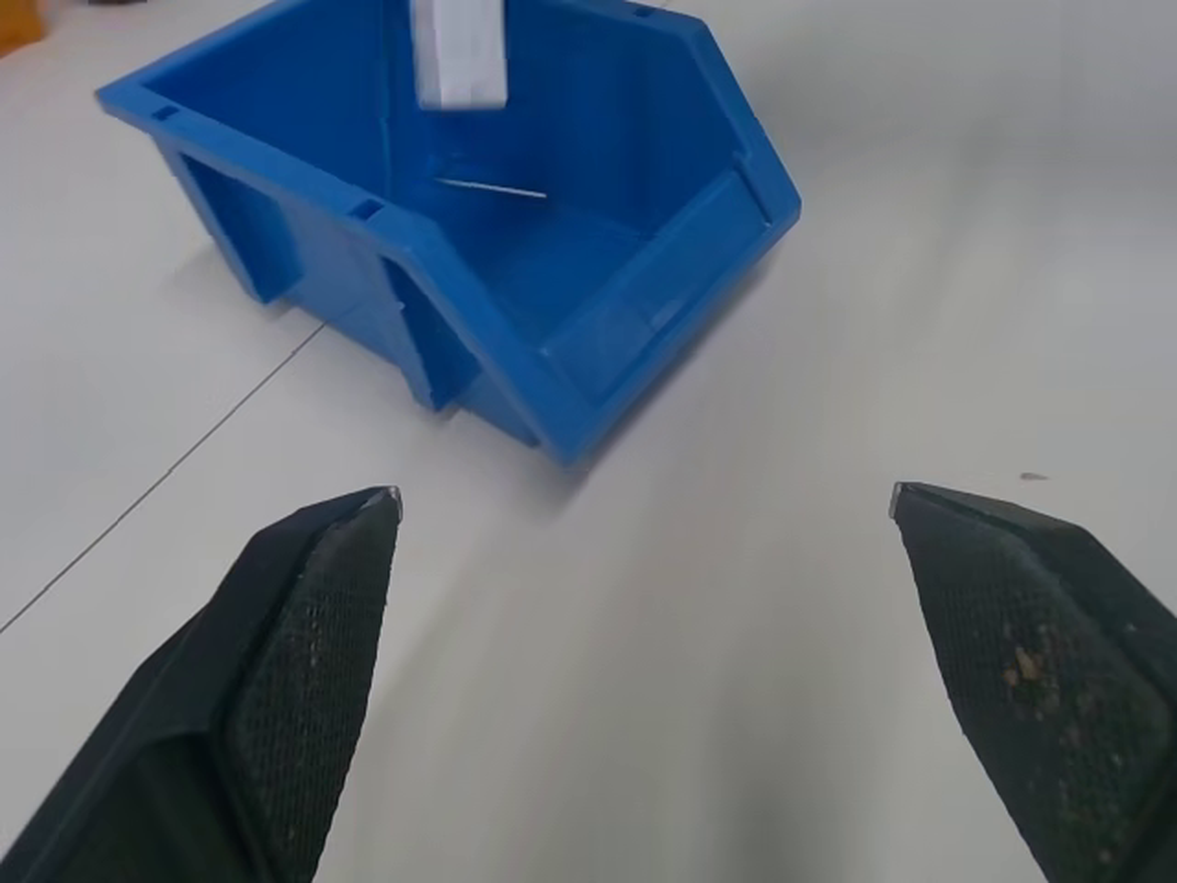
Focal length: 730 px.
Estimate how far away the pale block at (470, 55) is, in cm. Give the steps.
True size ≈ 2.3 cm
Endpoints: (414, 55), (504, 55)
Apparent size = 504 − 414 = 90 px
Depth = focal length × true size ÷ apparent size = 730 × 2.3 ÷ 90 = 18.7 cm
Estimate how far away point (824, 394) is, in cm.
22.2
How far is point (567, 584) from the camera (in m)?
0.197
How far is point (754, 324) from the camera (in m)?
0.242
